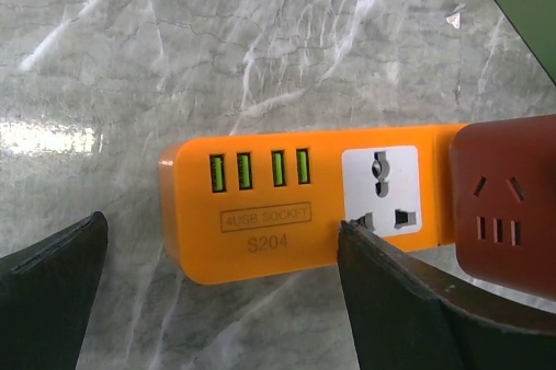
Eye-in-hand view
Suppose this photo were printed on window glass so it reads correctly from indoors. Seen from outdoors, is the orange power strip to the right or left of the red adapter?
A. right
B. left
A
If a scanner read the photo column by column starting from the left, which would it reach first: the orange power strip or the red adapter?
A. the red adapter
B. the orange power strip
B
